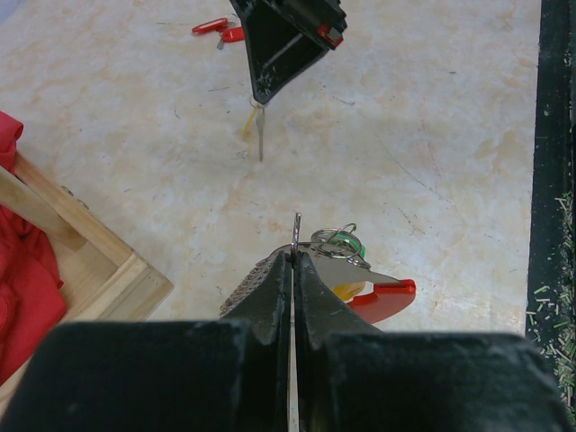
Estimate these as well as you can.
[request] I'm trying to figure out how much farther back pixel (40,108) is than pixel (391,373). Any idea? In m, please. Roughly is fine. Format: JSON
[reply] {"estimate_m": 0.38}
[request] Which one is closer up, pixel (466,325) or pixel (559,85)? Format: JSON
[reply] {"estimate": "pixel (466,325)"}
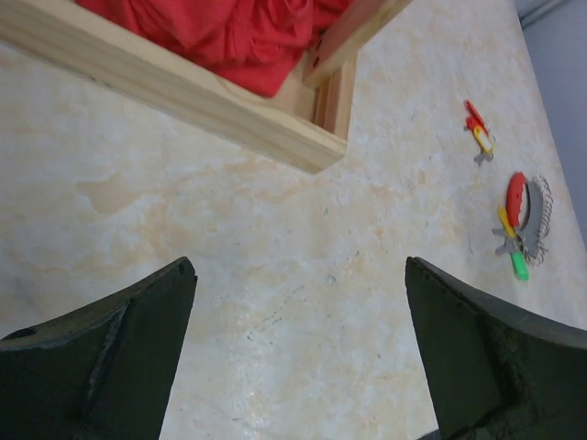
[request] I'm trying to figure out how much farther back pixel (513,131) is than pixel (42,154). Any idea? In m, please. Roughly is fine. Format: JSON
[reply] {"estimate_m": 0.37}
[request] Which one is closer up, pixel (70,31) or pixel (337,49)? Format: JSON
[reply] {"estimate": "pixel (70,31)"}
